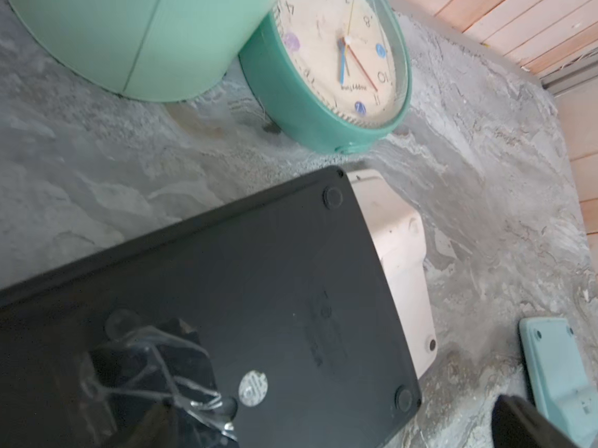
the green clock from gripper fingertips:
0.173 m
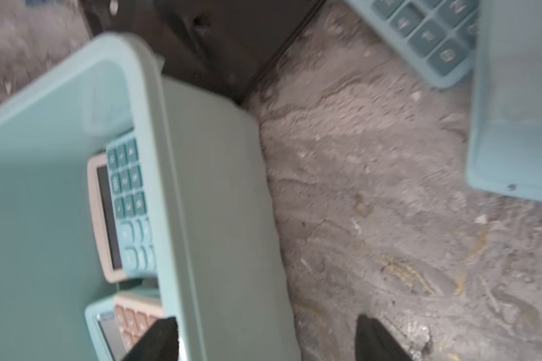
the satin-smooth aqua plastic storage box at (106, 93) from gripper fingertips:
0.188 m
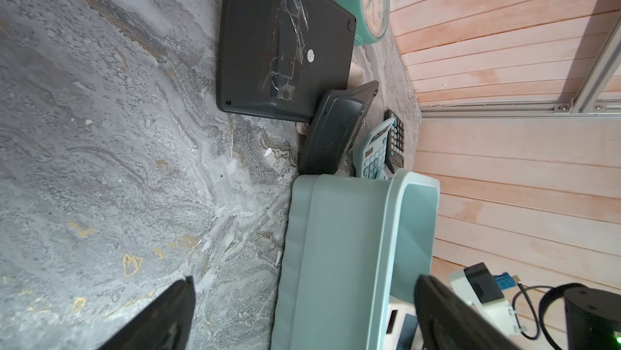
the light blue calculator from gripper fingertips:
0.360 m
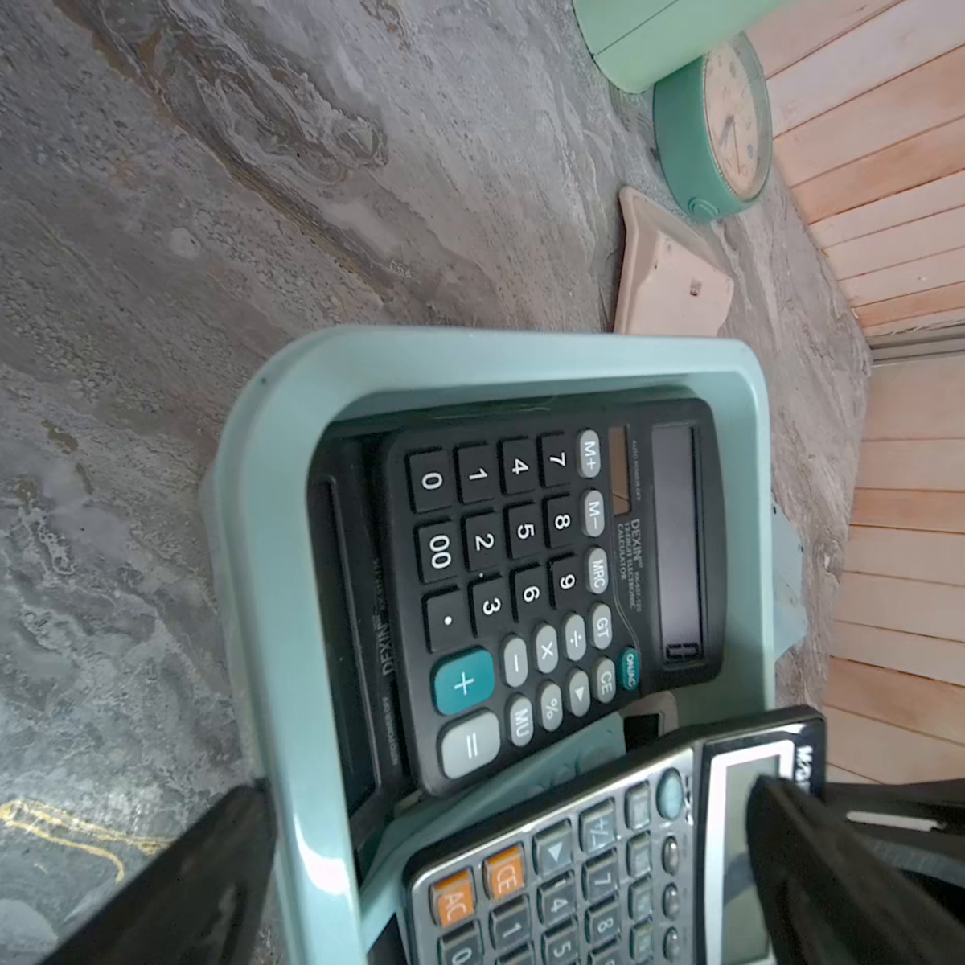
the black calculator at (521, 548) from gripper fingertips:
0.097 m
